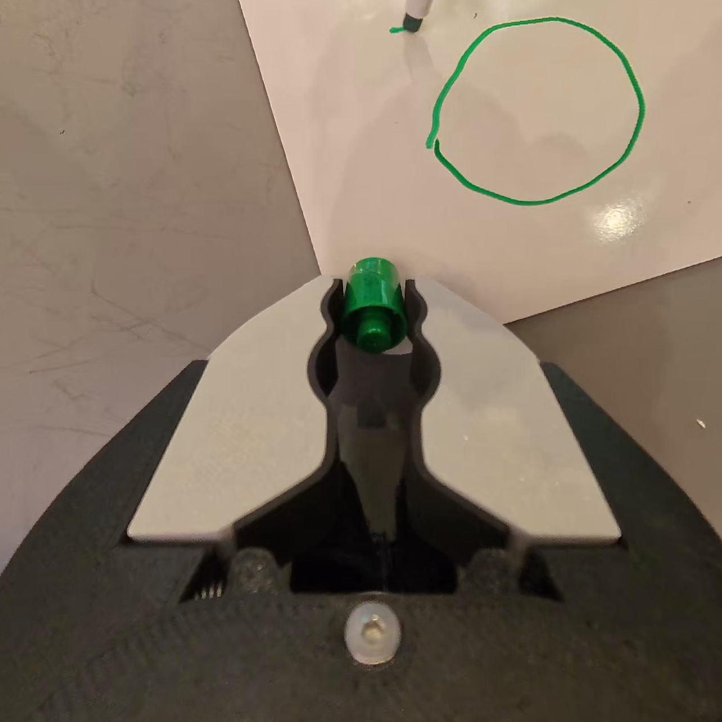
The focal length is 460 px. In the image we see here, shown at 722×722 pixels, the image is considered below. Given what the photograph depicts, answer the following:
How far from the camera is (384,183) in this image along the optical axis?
15.0cm

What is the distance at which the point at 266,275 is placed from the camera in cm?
14.9

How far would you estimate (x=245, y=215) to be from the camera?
0.494 ft

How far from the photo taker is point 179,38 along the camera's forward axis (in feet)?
0.514

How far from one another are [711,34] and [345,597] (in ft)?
0.707

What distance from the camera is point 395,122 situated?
0.151 meters

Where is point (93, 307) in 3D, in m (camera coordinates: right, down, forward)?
(-0.087, -0.019, 0.149)

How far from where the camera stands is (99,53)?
15.7 centimetres

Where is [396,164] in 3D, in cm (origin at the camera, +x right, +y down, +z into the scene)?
(1.2, -6.8, 15.0)

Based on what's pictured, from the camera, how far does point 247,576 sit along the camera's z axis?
0.198 ft

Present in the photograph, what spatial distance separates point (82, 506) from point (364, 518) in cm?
8.7

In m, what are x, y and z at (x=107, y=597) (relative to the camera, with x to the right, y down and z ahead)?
(-0.031, 0.028, 0.060)

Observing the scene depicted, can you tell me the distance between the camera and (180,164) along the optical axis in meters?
0.153

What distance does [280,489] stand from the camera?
0.071 meters

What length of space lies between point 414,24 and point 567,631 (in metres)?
0.176
